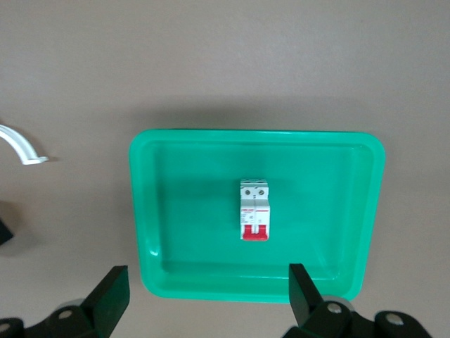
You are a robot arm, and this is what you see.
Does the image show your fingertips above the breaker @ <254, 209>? No.
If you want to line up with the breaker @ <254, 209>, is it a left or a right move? Right.
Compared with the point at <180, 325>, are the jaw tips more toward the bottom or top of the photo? Top.
